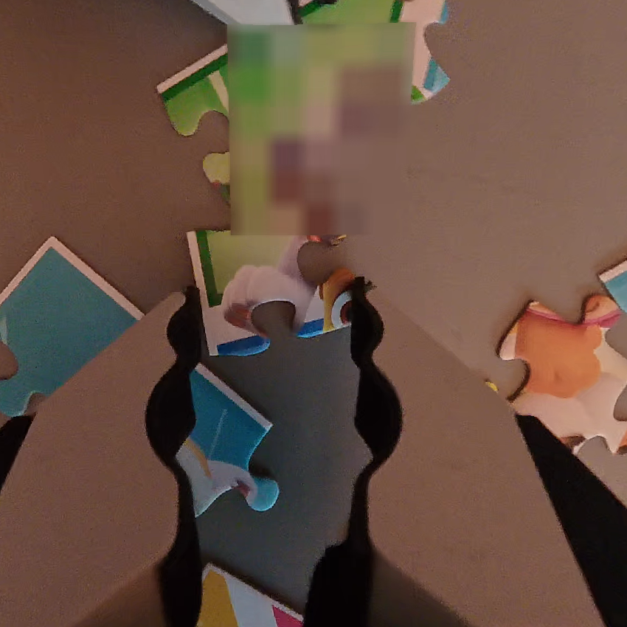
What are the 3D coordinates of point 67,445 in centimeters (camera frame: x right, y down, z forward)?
(-3.6, 1.9, 8.3)

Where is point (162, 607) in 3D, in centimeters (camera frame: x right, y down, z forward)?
(-1.8, 3.5, 6.8)

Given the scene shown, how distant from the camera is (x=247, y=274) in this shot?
15.7 cm

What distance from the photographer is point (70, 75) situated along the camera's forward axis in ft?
0.522

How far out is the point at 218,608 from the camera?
0.491 feet

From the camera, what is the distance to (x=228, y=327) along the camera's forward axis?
6.13 inches

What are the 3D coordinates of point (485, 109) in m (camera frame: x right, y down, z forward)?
(0.044, -0.053, 0.164)

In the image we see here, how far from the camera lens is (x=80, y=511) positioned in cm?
7.3

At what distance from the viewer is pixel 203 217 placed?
0.519 feet

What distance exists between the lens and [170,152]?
15.9 cm

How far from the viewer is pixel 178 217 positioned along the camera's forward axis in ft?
0.517

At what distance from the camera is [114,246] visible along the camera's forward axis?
156 mm
